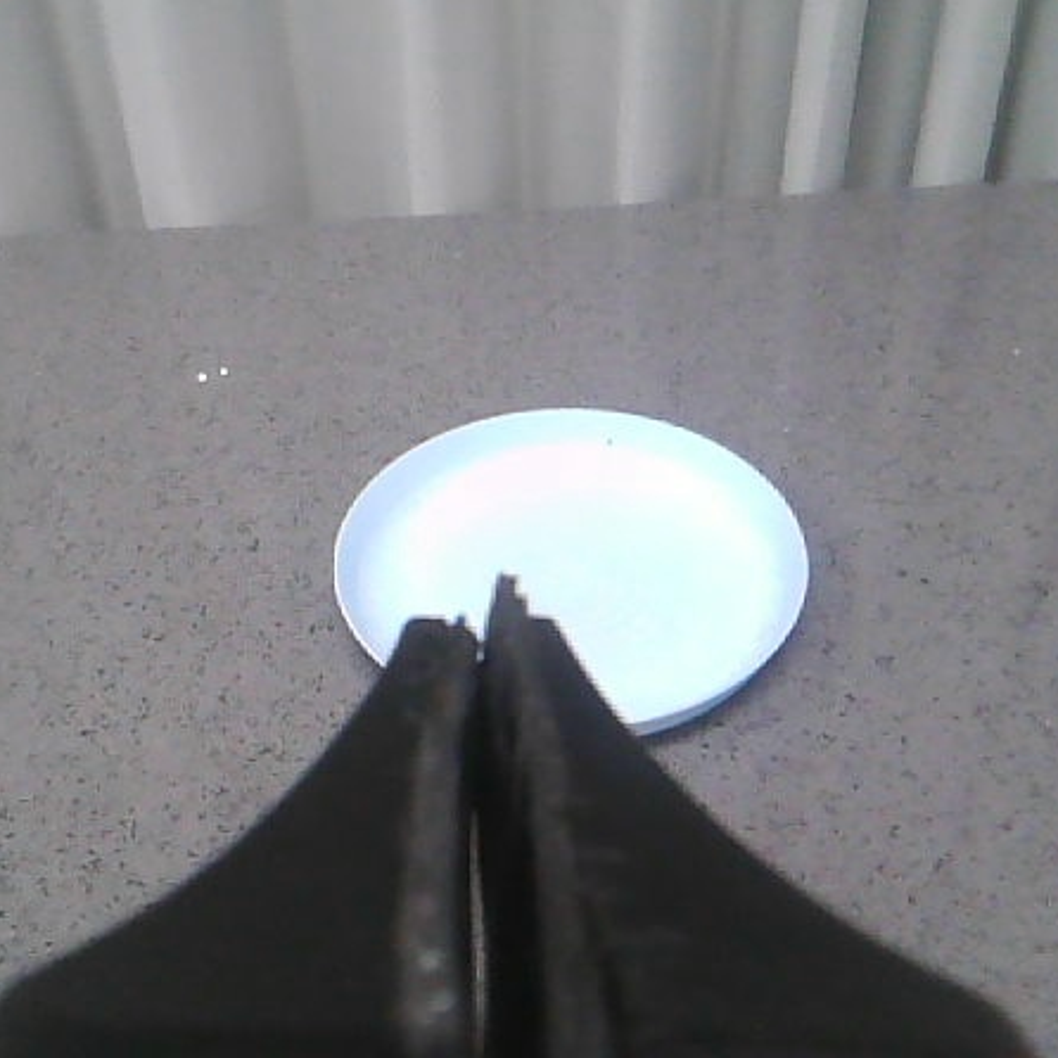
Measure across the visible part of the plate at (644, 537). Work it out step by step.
Real size ~ 18.4 cm
Edge pixels: (357, 498), (797, 615)
Size in the image = sqrt((797 - 357)**2 + (615 - 498)**2) = 455 px
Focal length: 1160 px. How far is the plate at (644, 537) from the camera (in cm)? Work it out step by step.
Distance from the camera = focal length * real size / size in the image = 1160 * 18.4 / 455 = 46.9 cm
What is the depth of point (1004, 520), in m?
0.483
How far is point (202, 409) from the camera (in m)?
0.584
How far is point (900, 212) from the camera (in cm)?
71.6
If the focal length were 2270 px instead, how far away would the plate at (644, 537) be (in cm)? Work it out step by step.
Distance from the camera = focal length * real size / size in the image = 2270 * 18.4 / 455 = 91.8 cm
